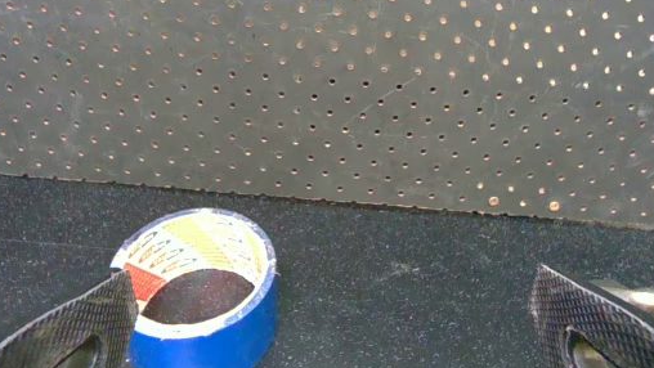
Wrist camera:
**How far forward along the tool axis does the tape roll near (x=197, y=247) sit relative to the gripper's fingertips?**
13.7 cm

**gripper to the tape roll near (x=197, y=247): go left or go right?**
Left

